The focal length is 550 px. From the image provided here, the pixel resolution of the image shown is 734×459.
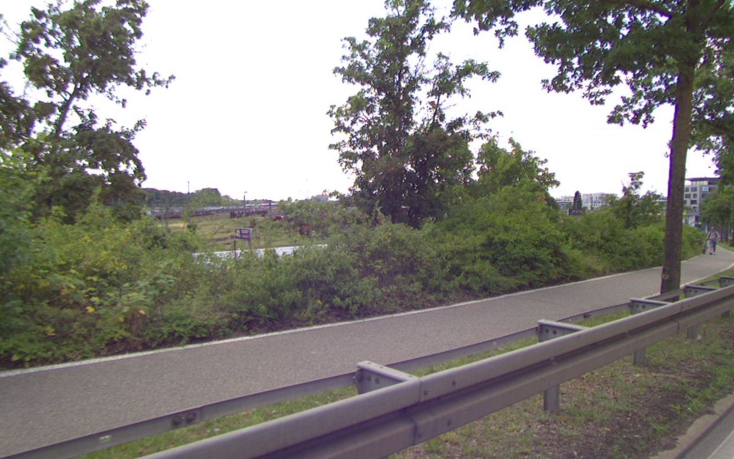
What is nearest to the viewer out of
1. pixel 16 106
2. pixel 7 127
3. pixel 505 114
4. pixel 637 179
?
pixel 16 106

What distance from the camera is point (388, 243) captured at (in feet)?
31.9

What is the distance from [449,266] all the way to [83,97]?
8307 mm

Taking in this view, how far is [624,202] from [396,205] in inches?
1122

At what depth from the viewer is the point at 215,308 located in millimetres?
6564

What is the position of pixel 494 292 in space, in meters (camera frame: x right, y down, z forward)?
(2.40, 1.15, 10.72)

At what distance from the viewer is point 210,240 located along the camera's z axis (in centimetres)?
820

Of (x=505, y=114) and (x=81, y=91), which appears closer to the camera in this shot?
(x=81, y=91)

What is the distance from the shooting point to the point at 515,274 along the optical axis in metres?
11.7

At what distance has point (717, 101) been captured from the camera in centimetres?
1698

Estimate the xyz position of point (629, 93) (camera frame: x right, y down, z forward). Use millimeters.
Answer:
(8362, -4202, 18358)

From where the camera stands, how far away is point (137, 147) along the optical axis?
40.2 feet

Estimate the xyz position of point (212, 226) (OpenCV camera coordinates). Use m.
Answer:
(-2.29, -0.05, 7.96)

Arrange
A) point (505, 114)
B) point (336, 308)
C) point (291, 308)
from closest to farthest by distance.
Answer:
1. point (291, 308)
2. point (336, 308)
3. point (505, 114)

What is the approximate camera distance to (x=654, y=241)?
21470mm

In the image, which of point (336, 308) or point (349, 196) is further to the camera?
point (349, 196)

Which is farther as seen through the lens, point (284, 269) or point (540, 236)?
point (540, 236)

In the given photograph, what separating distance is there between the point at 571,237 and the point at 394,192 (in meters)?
6.46

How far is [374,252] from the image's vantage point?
8.99 metres

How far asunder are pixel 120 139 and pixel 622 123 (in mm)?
15191

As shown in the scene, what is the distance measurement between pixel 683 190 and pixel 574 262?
553 cm

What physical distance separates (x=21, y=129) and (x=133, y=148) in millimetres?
2275

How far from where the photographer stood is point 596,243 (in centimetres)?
1580
